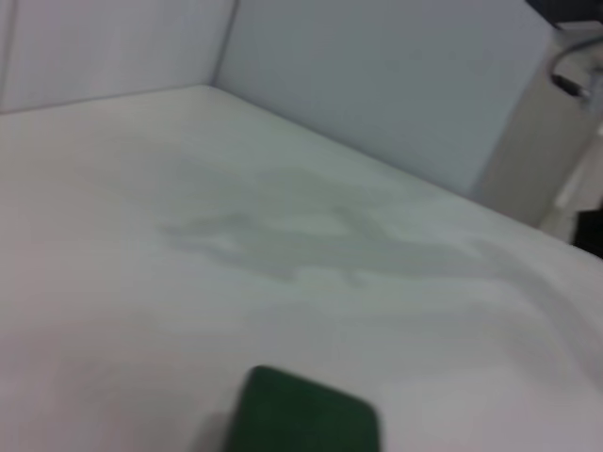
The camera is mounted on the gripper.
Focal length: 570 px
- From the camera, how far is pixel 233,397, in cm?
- 26.2 centimetres, roughly.
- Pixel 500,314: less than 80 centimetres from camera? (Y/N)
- Y
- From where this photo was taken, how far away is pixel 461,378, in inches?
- Roughly 13.6 inches.
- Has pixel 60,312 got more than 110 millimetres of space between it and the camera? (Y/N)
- Y
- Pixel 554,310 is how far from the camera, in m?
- Depth: 0.495 metres.
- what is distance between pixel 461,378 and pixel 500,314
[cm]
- Just about 12.1 centimetres.
